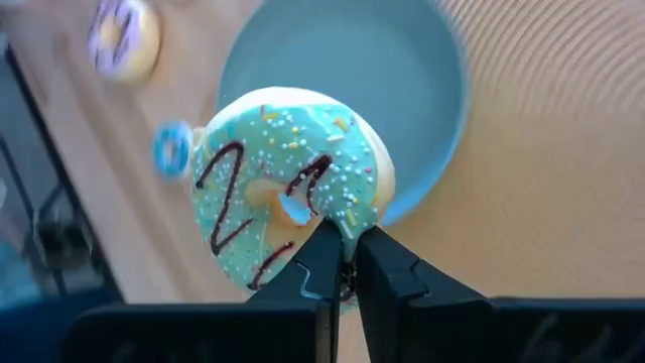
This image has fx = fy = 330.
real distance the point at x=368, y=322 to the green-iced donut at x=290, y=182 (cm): 4
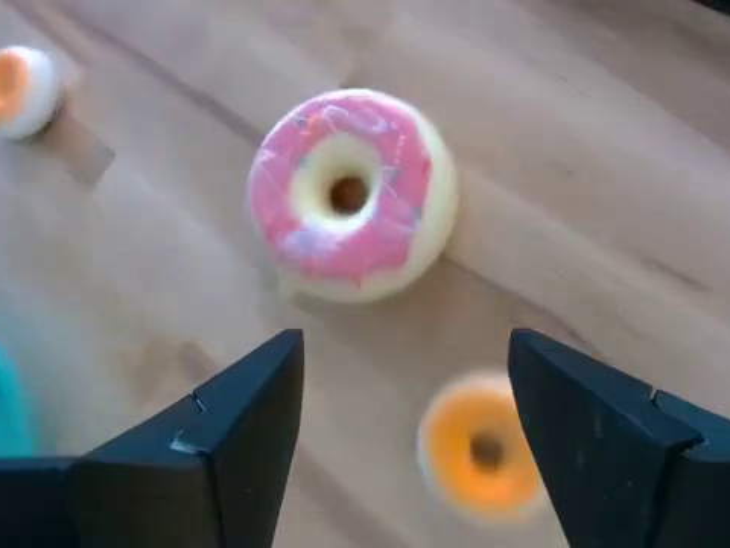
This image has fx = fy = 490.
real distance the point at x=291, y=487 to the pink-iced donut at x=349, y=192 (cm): 12
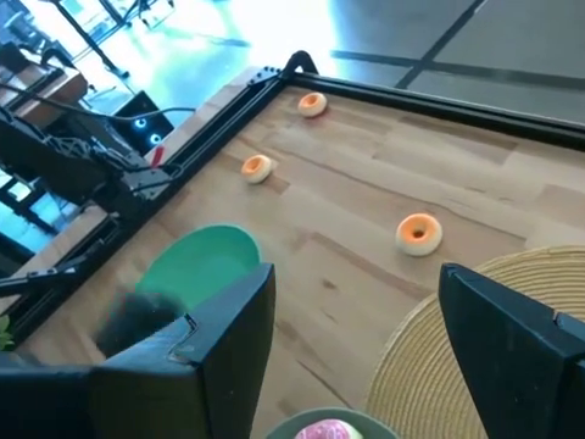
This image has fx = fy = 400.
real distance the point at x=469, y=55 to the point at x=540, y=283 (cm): 202
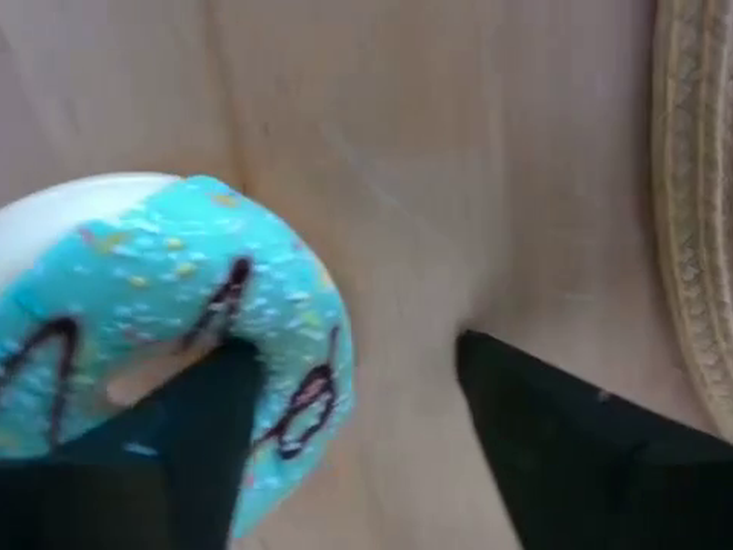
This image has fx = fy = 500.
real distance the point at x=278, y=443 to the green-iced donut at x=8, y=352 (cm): 5
